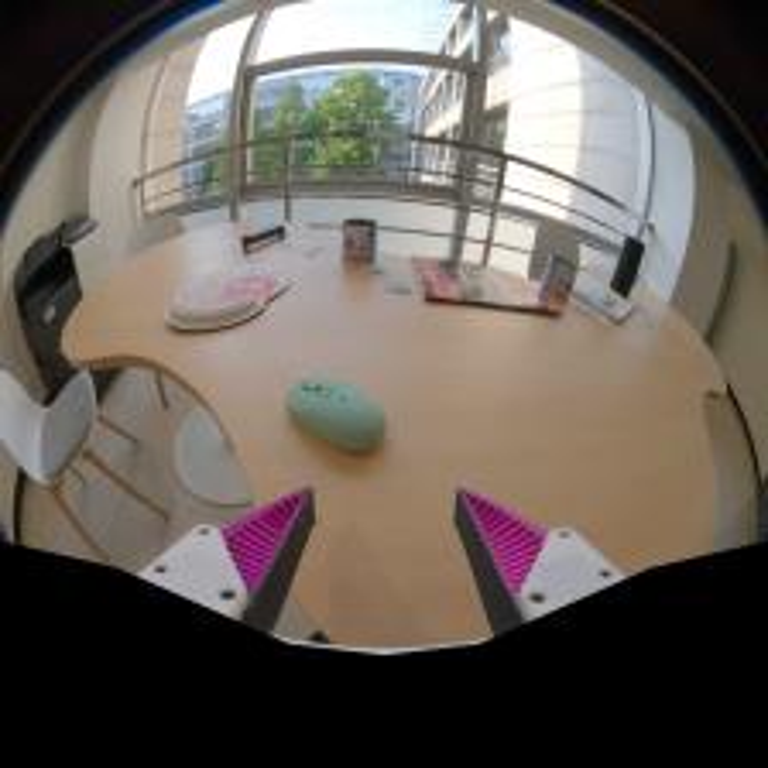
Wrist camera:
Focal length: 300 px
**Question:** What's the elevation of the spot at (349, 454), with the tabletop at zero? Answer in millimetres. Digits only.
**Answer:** 0

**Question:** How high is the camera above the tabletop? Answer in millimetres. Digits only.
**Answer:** 224

